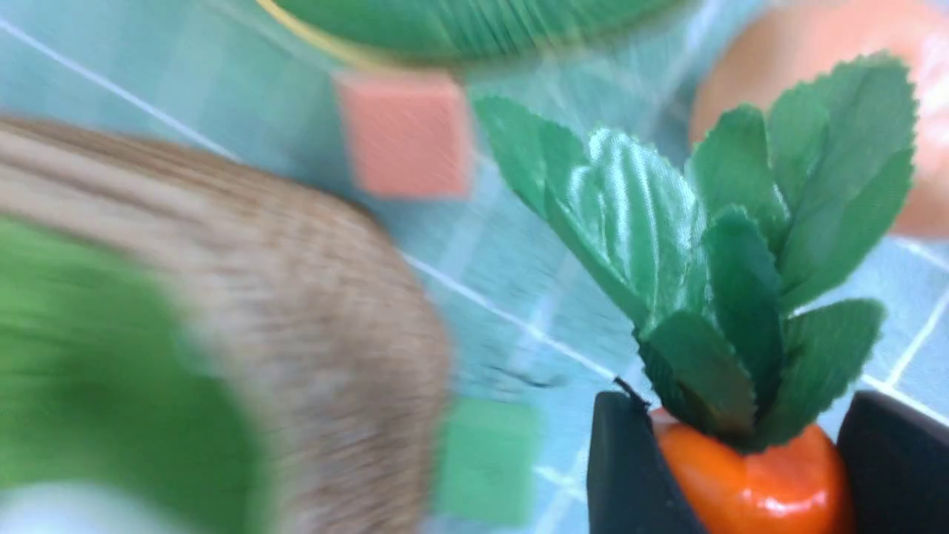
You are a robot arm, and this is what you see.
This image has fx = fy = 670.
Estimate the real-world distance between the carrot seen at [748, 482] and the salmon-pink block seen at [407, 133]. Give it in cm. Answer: That's roughly 14.8 centimetres.
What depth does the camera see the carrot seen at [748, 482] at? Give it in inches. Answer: The depth is 3.5 inches.
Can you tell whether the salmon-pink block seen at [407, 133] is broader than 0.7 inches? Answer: yes
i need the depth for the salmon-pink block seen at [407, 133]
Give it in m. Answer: Looks like 0.205 metres.
